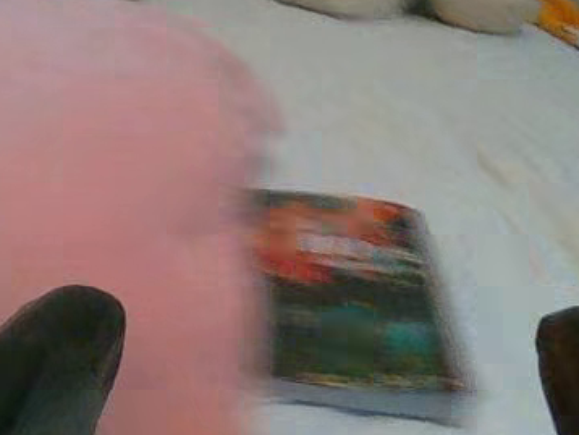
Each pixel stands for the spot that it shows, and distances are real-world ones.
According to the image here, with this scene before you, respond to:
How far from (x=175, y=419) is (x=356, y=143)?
463 millimetres

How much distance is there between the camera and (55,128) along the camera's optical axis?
275mm

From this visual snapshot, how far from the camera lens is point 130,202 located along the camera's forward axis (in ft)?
0.880

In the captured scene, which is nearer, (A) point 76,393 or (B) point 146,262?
(A) point 76,393

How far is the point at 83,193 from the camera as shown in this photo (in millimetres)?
256

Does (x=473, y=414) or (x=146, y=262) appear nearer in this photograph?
(x=146, y=262)

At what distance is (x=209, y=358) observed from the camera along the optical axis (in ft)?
0.816

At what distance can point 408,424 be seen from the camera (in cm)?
33.3

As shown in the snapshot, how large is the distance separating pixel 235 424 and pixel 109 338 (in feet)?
0.516

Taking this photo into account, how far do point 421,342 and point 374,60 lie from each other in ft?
2.106

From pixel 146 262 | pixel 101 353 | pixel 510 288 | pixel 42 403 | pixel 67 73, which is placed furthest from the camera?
pixel 510 288

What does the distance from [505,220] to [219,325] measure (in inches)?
14.29

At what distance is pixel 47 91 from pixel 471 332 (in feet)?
0.907

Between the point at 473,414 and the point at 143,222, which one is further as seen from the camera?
the point at 473,414

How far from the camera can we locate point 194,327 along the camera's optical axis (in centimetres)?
25.2

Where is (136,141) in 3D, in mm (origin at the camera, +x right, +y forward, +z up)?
(-69, 297, 34)

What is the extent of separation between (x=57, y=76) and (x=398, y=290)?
0.231 meters

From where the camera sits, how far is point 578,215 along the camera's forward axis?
59.5 centimetres

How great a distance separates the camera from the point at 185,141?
32.0 centimetres

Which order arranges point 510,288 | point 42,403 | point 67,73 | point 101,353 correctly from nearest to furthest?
1. point 42,403
2. point 101,353
3. point 67,73
4. point 510,288

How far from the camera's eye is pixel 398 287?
16.31 inches

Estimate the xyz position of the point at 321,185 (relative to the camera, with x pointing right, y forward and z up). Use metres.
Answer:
(0.025, 0.554, 0.026)

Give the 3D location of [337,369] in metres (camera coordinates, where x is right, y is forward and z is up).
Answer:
(0.024, 0.341, -0.079)
